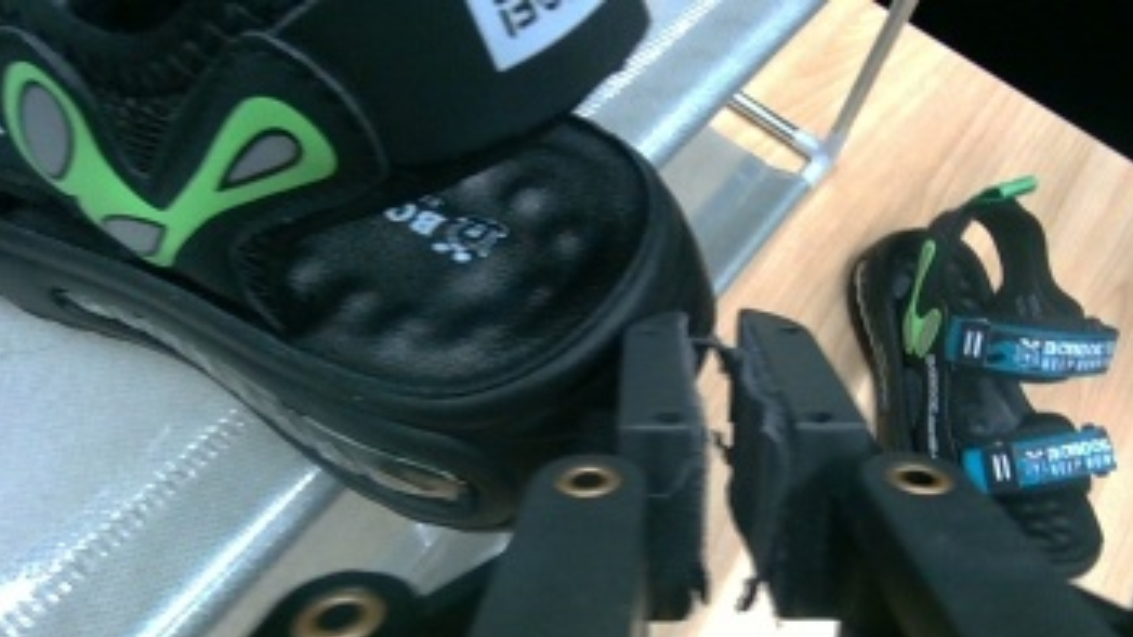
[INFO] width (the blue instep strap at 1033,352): 2.1 centimetres.
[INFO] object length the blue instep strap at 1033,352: 6.7 centimetres.
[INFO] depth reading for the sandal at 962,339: 29.5 centimetres.
